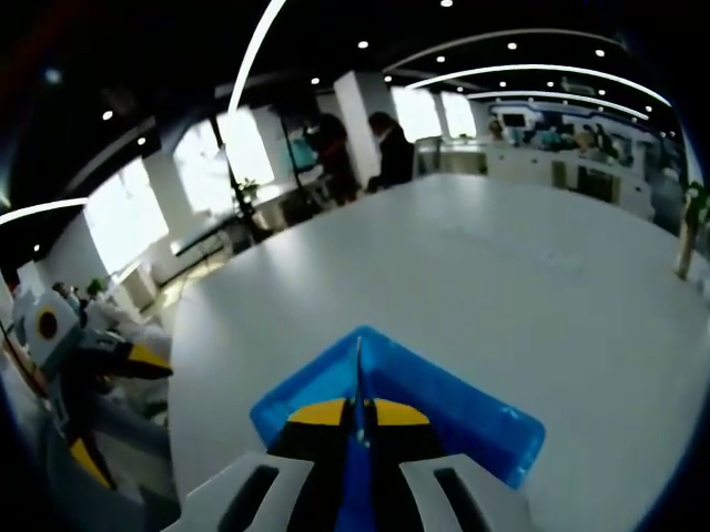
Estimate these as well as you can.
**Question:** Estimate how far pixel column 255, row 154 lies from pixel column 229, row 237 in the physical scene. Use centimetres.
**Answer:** 232.6

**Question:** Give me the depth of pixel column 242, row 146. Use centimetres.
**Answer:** 324.1

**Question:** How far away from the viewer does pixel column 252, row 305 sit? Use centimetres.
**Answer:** 39.3

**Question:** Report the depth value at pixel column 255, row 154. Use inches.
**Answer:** 134.5

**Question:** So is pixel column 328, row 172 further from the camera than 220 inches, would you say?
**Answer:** No.

